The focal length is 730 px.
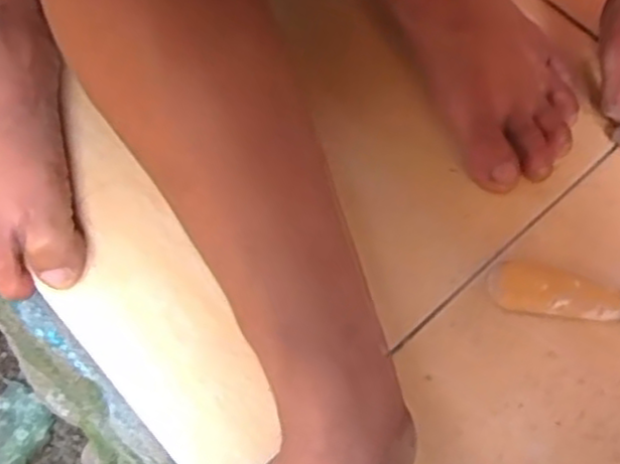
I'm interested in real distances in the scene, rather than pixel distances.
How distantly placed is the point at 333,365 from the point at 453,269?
18.2 cm

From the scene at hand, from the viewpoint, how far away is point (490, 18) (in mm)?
461

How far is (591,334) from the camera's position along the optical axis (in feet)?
1.395

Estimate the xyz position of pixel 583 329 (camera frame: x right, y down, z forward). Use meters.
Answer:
(0.157, 0.056, 0.426)

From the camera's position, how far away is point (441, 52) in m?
0.458

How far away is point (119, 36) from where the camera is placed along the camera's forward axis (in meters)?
0.271

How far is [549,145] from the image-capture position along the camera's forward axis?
46.1 centimetres

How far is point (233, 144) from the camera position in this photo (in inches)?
10.99

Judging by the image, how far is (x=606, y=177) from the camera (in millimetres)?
472

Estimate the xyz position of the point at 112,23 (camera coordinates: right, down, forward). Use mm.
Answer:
(-75, -78, 271)

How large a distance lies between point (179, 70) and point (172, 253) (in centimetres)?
18.1

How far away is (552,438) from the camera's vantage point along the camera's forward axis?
39.7cm

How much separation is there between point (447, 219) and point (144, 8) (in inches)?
9.63

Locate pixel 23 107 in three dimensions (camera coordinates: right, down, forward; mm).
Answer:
(-160, -70, 400)

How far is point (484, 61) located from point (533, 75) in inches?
1.67

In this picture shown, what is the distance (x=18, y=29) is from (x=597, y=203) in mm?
360

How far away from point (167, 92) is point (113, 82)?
0.021 metres

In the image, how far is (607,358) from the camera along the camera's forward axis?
0.419m
